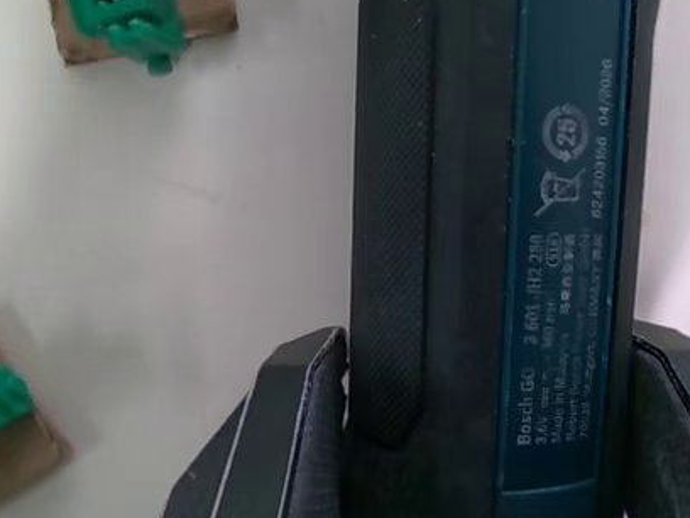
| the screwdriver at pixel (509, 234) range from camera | 3 inches |
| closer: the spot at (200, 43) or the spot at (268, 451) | the spot at (268, 451) |
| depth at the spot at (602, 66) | 3 inches |
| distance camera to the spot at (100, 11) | 4 inches |
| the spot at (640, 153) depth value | 3 inches |
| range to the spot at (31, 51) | 5 inches |
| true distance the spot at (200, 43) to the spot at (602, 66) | 3 inches |
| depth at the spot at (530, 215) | 3 inches |
